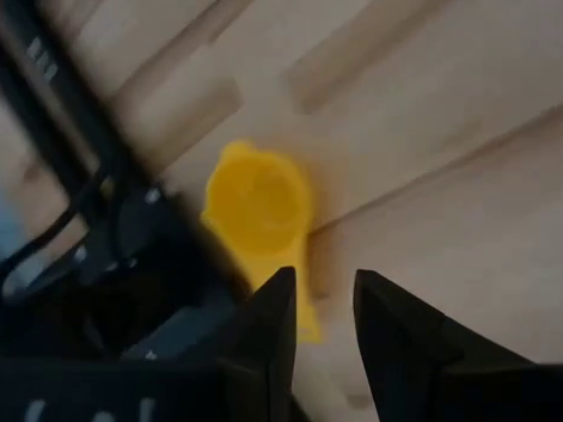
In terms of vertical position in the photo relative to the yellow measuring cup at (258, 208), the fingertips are further down.
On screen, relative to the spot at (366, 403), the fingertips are higher.
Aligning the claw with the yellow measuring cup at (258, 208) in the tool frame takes 0.033 m to the left and 0.023 m down.
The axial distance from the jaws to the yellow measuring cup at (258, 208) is 0.138 m.
